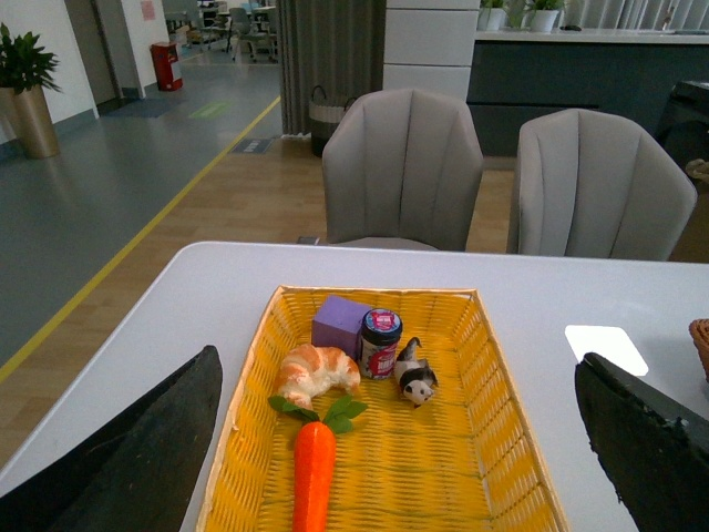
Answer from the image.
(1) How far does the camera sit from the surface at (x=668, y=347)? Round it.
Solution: It's about 0.63 metres away.
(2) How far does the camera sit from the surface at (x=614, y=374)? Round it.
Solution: It's about 0.09 metres away.
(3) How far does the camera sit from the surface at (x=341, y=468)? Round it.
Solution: It's about 0.44 metres away.
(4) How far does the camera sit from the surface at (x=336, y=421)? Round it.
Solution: It's about 0.48 metres away.
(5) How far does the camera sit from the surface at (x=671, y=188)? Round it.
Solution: It's about 1.05 metres away.
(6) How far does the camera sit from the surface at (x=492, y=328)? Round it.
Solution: It's about 0.54 metres away.
